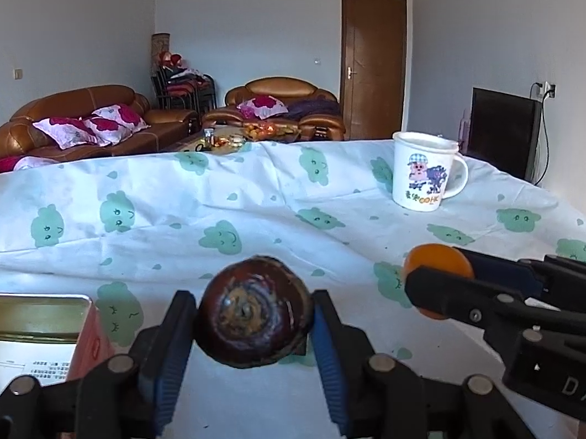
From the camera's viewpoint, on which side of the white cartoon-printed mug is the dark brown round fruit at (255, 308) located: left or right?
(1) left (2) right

(1)

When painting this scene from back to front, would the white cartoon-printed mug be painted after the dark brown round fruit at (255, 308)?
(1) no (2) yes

(1)

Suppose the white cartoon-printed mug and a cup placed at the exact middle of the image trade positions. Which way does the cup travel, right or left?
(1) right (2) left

(1)

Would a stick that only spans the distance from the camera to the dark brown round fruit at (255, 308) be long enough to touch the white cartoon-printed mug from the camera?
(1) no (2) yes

(1)

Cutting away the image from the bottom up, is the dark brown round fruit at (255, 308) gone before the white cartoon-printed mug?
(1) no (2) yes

(2)

